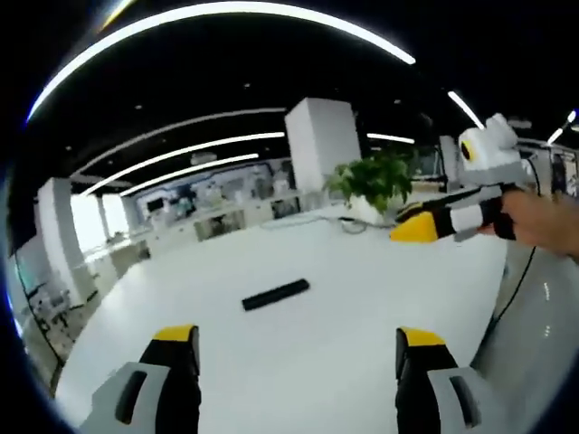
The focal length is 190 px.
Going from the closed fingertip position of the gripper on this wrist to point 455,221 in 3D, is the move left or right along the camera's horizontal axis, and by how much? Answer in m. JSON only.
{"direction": "right", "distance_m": 0.148}

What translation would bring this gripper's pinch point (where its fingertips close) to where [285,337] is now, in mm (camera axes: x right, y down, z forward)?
(-19, 115, 151)

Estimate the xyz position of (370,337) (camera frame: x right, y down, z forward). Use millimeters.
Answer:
(105, 153, 240)

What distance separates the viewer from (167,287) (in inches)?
19.93

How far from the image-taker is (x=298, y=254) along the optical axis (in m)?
0.606

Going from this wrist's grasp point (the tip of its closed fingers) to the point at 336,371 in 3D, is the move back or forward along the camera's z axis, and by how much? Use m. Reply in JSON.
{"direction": "forward", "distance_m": 0.073}

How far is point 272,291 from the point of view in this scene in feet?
1.313

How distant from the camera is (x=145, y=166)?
355.6 centimetres

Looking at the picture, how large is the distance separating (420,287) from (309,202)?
321.6cm

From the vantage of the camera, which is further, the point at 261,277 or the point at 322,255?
the point at 322,255

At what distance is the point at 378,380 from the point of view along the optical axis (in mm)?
166

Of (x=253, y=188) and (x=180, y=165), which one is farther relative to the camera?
(x=180, y=165)

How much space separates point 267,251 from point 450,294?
1.897 ft

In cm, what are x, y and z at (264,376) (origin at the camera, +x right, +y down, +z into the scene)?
(-4.6, 19.1, 20.3)

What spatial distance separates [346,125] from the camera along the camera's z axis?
9.909 ft

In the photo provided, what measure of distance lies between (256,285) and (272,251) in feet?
0.749

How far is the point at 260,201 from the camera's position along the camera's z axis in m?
2.938

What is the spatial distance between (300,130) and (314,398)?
367.7 centimetres

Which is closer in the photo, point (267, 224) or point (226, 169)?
point (267, 224)

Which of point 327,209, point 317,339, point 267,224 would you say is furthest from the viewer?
point 327,209

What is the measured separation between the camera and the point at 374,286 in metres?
0.364

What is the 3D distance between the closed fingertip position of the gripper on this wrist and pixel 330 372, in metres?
0.152

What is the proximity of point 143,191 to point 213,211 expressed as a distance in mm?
2863

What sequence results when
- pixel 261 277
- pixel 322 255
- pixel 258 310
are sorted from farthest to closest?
pixel 322 255 > pixel 261 277 > pixel 258 310

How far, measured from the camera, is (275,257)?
0.621 meters

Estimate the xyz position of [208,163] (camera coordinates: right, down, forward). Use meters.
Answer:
(-2.357, -1.845, 4.363)

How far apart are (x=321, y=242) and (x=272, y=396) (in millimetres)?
546
